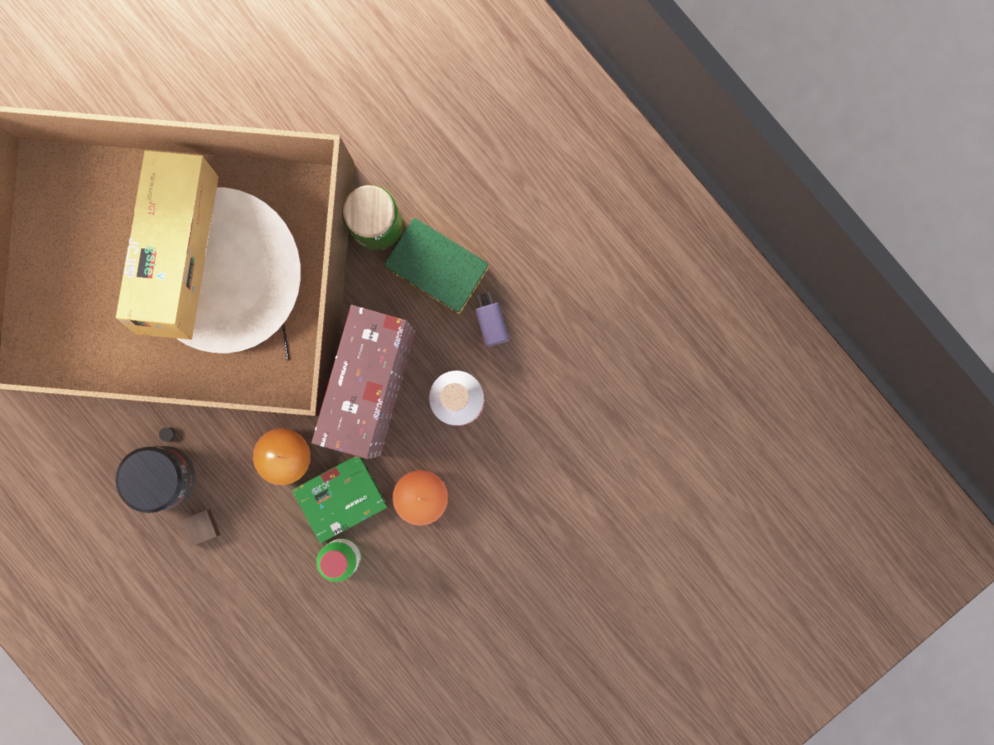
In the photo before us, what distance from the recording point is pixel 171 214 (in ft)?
7.148

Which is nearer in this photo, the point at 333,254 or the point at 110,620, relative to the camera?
the point at 333,254

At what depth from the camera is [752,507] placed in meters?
2.313

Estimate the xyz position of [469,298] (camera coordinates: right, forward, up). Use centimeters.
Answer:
(-3.2, 231.0, 8.7)

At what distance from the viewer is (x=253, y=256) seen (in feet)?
7.482

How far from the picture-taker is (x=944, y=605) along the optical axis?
230.9cm

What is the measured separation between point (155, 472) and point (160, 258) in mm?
239

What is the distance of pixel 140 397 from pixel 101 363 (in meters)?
0.237

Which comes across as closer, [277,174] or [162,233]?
[162,233]

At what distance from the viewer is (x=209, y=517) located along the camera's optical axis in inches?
89.77

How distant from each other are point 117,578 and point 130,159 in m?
0.492

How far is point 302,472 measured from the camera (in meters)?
2.273

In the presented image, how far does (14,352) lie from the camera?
231.5cm

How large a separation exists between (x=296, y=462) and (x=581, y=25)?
610mm

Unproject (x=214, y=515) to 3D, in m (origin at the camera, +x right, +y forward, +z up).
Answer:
(-0.330, 2.313, -0.167)

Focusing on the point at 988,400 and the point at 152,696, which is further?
the point at 152,696

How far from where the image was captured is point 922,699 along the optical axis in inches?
114.90
